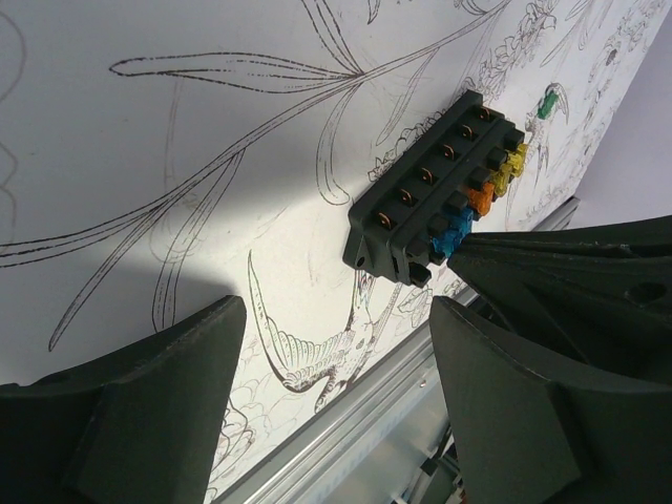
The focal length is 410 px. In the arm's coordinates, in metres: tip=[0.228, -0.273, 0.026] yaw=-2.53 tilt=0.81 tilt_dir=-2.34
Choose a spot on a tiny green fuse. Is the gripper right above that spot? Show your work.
Tiny green fuse: pixel (544, 109)
Going straight down, the gripper lands at: (277, 271)
Gap right in the picture ≈ 0.246 m
Gap up in the picture ≈ -0.009 m (as if seen from straight overhead; perspective puts the point's pixel above the landing spot)
Picture right, in the arm's axes = (cos(yaw), sin(yaw)) = (cos(-2.53), sin(-2.53)) = (-0.819, -0.574)
Picture up, in the arm's axes = (-sin(yaw), cos(yaw)) = (0.574, -0.819)
Move = gap right × picture right + gap up × picture up = 0.246 × (-0.819, -0.574) + (-0.009) × (0.574, -0.819) = (-0.207, -0.134) m
New position = tip + move = (0.228, -0.273) + (-0.207, -0.134) = (0.021, -0.407) m
Length of the move = √((-0.207)² + (-0.134)²) = 0.247 m
Lined up (within 0.02 m)? 0.247 ≥ 0.02, so no
